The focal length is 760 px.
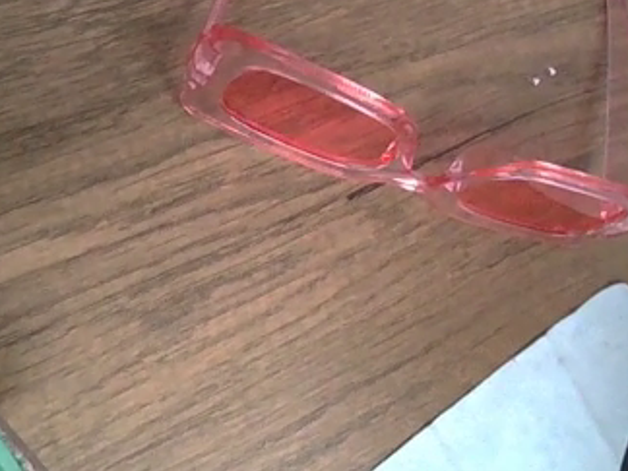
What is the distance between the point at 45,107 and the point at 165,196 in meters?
0.041

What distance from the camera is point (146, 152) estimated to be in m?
0.213

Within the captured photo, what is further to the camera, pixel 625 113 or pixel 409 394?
pixel 625 113

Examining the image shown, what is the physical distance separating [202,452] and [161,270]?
0.052m

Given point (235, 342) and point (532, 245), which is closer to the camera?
point (235, 342)

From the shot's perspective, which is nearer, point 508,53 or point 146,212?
point 146,212

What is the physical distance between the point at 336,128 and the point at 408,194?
0.102 feet

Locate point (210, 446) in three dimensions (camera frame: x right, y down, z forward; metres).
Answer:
(-0.029, 0.059, 0.214)

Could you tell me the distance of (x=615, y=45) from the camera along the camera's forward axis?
27.7 centimetres

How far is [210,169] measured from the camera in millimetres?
219

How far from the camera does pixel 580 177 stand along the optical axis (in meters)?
0.214

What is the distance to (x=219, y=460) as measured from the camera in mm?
215

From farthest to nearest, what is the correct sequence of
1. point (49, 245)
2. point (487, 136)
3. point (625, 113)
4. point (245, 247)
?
point (625, 113) > point (487, 136) > point (245, 247) > point (49, 245)

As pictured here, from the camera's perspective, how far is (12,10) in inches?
7.94

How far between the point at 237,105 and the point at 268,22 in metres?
0.029

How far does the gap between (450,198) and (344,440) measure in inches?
3.19

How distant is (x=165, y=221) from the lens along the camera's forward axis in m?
0.214

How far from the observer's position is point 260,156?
0.225m

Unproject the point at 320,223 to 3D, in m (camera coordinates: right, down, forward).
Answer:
(0.002, -0.004, 0.231)

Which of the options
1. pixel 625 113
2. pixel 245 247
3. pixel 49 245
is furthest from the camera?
pixel 625 113

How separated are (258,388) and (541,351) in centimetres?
9.8

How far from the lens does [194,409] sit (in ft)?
0.699

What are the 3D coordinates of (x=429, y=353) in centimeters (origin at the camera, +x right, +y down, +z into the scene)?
(3.5, 3.6, 24.1)
